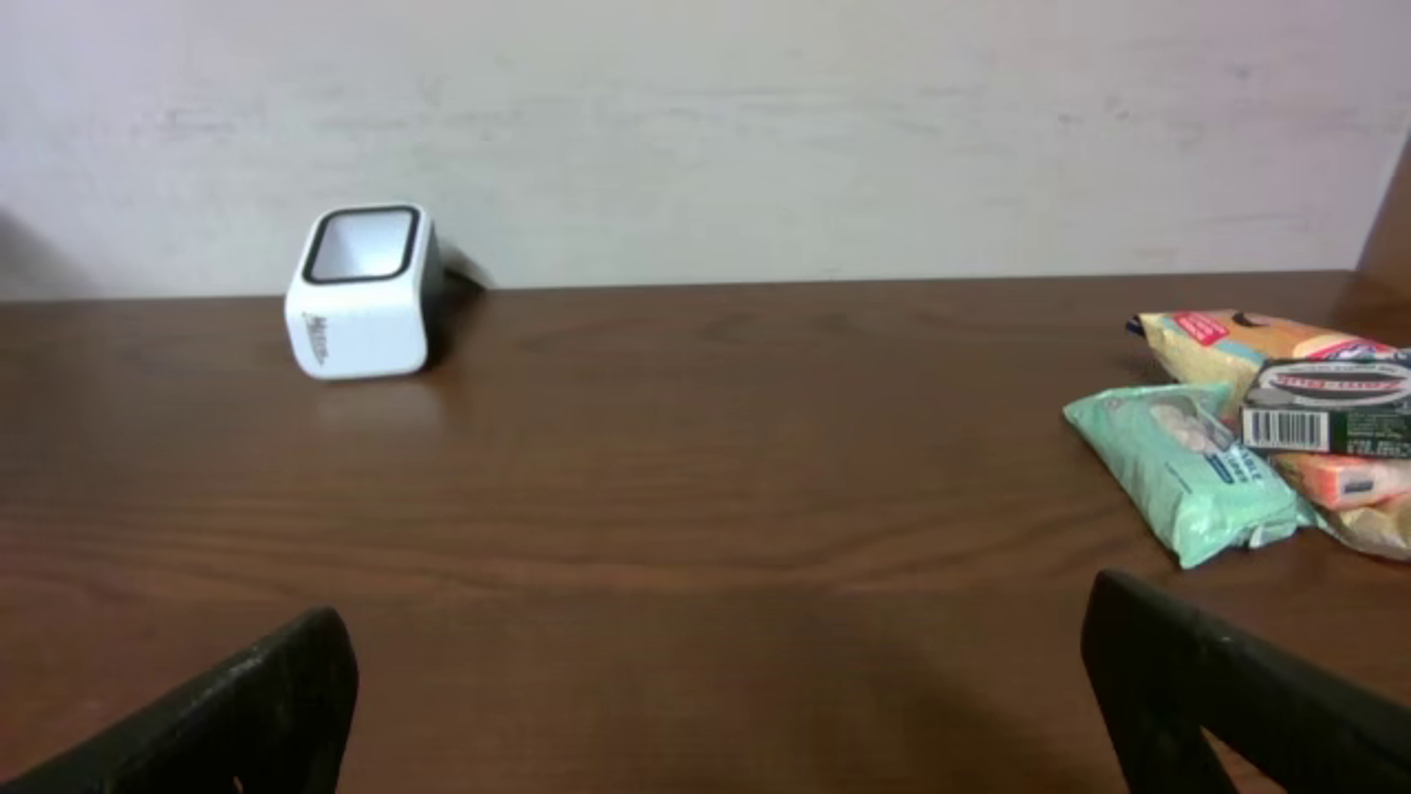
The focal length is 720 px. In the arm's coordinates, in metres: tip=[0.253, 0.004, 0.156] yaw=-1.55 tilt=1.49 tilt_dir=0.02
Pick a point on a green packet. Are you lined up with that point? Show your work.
Green packet: at (1213, 497)
Where the gripper would land, going straight down: below the picture
Gap right in the picture ~ 0.229 m
Gap up in the picture ~ 0.193 m
Picture right, in the arm's axes = (cos(yaw), sin(yaw)) = (cos(-1.55), sin(-1.55)) = (0.021, -1.000)
Picture up, in the arm's axes = (-sin(yaw), cos(yaw)) = (1.000, 0.021)
Move = gap right * picture right + gap up * picture up = 0.229 * (0.021, -1.000) + 0.193 * (1.000, 0.021) = (0.198, -0.225) m
New position = tip + move = (0.253, 0.004) + (0.198, -0.225) = (0.451, -0.221) m
Length of the move = sqrt(0.198**2 + (-0.225)**2) = 0.300 m
Lined up (within 0.02 m)? 0.300 >= 0.02, so no
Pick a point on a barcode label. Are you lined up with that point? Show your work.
Barcode label: at (1275, 428)
Where the gripper would land, going straight down: below the picture
Gap right in the picture ~ 0.264 m
Gap up in the picture ~ 0.215 m
Picture right, in the arm's axes = (cos(yaw), sin(yaw)) = (cos(-1.55), sin(-1.55)) = (0.021, -1.000)
Picture up, in the arm's axes = (-sin(yaw), cos(yaw)) = (1.000, 0.021)
Move = gap right * picture right + gap up * picture up = 0.264 * (0.021, -1.000) + 0.215 * (1.000, 0.021) = (0.221, -0.259) m
New position = tip + move = (0.253, 0.004) + (0.221, -0.259) = (0.474, -0.255) m
Length of the move = sqrt(0.221**2 + (-0.259)**2) = 0.340 m
Lined up (within 0.02 m)? 0.340 >= 0.02, so no
